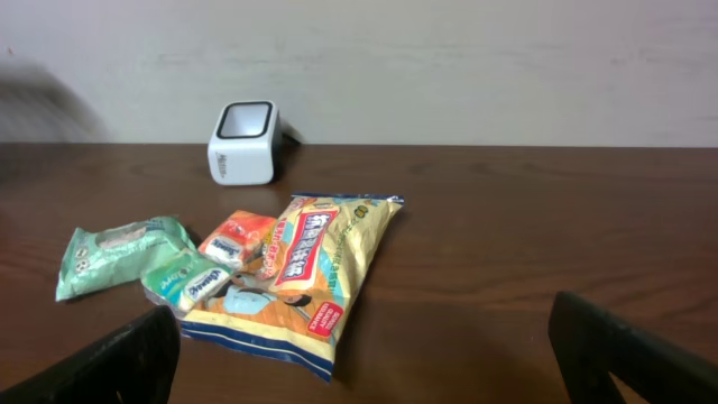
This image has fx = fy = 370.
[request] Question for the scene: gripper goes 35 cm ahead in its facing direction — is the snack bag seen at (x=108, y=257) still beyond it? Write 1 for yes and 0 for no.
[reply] 0
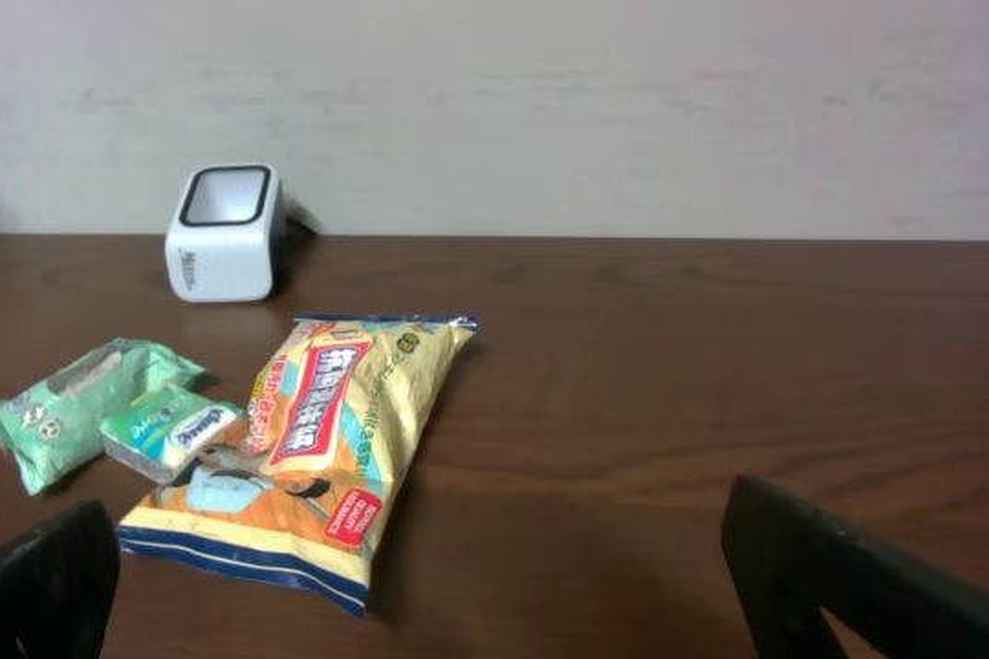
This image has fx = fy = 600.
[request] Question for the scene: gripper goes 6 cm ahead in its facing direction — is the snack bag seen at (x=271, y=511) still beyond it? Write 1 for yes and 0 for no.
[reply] 1
